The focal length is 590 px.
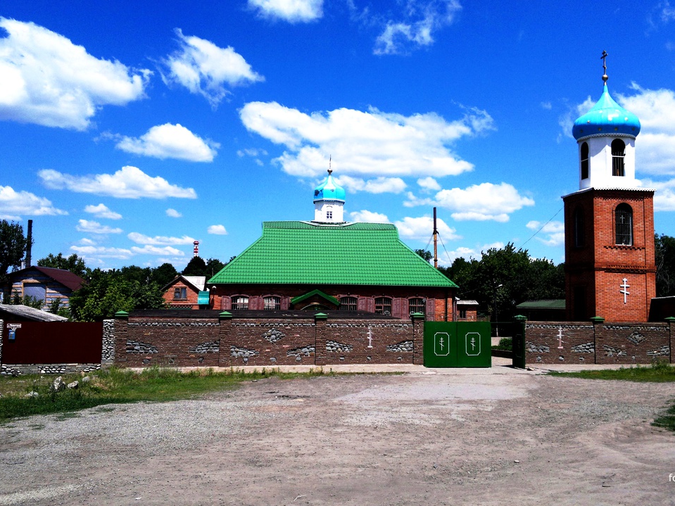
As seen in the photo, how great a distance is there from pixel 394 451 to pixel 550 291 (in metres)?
54.1

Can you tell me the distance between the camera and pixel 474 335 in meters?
24.2

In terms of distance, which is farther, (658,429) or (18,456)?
(658,429)

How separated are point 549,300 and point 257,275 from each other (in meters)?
29.6

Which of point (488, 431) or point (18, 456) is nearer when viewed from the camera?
point (18, 456)

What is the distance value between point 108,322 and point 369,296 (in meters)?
17.3

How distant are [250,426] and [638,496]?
23.6 ft

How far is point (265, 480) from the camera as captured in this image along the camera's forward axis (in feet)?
27.2

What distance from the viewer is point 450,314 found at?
131 feet

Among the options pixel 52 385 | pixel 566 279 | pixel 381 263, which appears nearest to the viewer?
pixel 52 385

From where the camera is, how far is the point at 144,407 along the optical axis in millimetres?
14276

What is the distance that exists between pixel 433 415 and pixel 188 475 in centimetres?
658

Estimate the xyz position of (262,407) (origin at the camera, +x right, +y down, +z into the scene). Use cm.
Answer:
(-182, 376, 1438)

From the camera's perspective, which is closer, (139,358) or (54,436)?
(54,436)

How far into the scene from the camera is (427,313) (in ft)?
119

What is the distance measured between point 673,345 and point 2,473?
26.2 metres

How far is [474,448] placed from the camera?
10394 millimetres

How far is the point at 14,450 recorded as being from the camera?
10.0 metres

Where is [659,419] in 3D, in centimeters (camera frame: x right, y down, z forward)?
(682, 353, 1255)

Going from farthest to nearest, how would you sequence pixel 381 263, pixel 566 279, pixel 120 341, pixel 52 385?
pixel 381 263 → pixel 566 279 → pixel 120 341 → pixel 52 385

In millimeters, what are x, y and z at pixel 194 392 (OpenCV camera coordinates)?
(-4118, 4017, 16984)

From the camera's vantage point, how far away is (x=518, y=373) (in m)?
22.3

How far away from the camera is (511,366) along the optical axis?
81.7 feet
